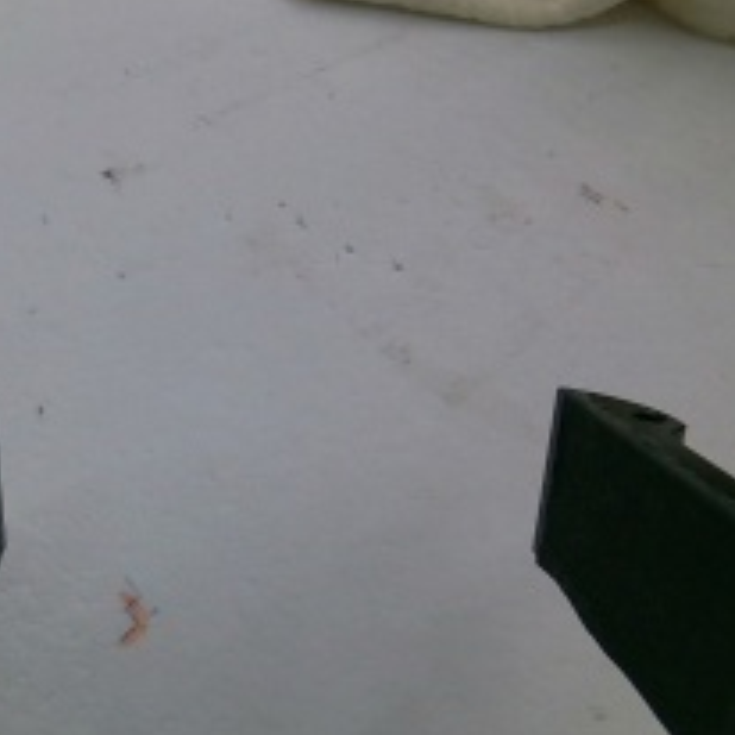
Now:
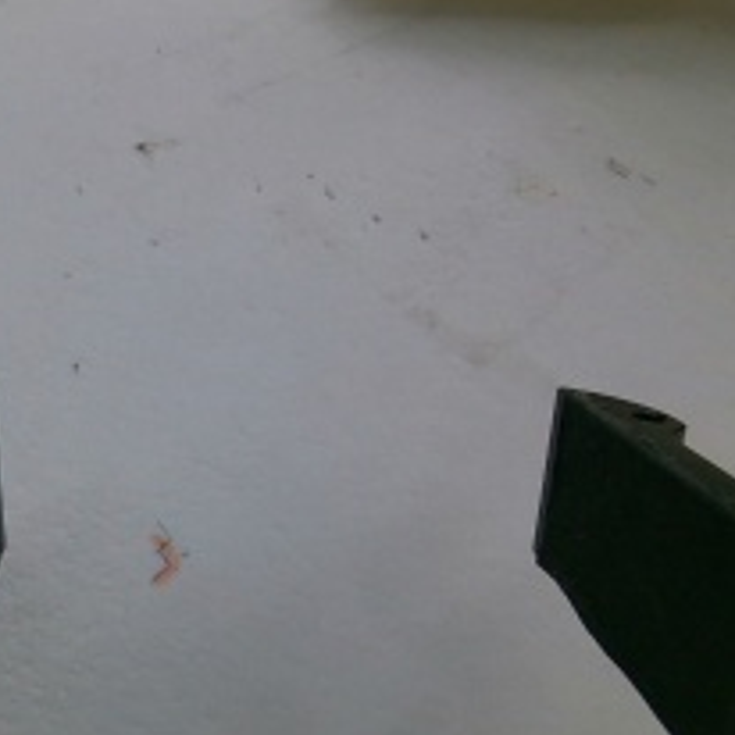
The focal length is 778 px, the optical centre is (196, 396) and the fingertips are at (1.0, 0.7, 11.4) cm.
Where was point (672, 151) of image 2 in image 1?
[646, 176]
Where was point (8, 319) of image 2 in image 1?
out of view
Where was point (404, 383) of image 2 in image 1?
[379, 423]
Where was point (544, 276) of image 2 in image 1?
[519, 308]
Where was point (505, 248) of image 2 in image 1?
[479, 279]
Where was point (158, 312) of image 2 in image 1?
[126, 350]
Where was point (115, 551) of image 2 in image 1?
[83, 609]
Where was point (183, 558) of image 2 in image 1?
[153, 612]
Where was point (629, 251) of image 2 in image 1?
[605, 281]
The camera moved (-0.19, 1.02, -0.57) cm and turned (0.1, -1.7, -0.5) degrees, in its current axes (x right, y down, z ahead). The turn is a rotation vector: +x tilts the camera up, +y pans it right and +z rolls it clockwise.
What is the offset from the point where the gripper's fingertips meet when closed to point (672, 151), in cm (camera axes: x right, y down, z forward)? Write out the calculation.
Same point in image 1: (646, 176)
Lens distortion: small
Corrected for the turn = (646, 176) rotated by (-0.1, 1.7, 0.5) degrees = (679, 178)
Parallax in y = 178 - 151 = 27 px
Pixels from centre = 178 - 396 = -218 px
Depth = (focal length * move down - pixels from centre * move ahead) / parallax = (778 * 1.02 - (-218) * (-0.57)) / 27 = (793.56 - 124.26) / 27 = 669.3 / 27 = 24.8 cm
Right of the camera ≈ 15.3 cm
Down from the camera ≈ -7.9 cm
From the fingertips = (right, down, depth) - fingertips = (15.3, -7.9, 24.8) - (1.0, 0.7, 11.4) = (14.3, -8.6, 13.4) cm
Between the fingers? no
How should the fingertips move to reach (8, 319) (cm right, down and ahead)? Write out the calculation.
Same point in image 1: out of view, so can't triangulate
Depth by eye ≈ 19.6 cm
Right of the camera = (x - centre x) * depth / focal length = (8 - 196) * 19.6 / 778 = -4.7 cm
Down from the camera = (y - centre y) * depth / focal length = (319 - 396) * 19.6 / 778 = -1.9 cm
From the fingertips = (right, down, depth) - fingertips = (-4.7, -1.9, 19.6) - (1.0, 0.7, 11.4) = (-5.7, -2.6, 8.2) cm
Between the fingers? no
